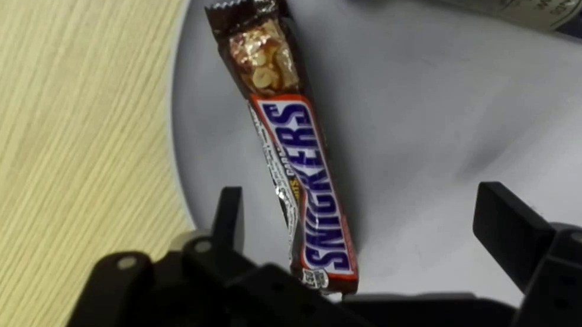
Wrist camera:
viewer distance to the chocolate bar near (304, 181) - 6.8 in
the spot at pixel (537, 113) distance from lens - 7.2 in
the spot at pixel (579, 303) z-depth - 3.3 in
more distant of the spot at pixel (8, 323) / the spot at pixel (395, 245) - The spot at pixel (8, 323)
the spot at pixel (29, 175) depth from viewpoint - 8.7 in
camera range to the spot at pixel (430, 135) - 7.5 in
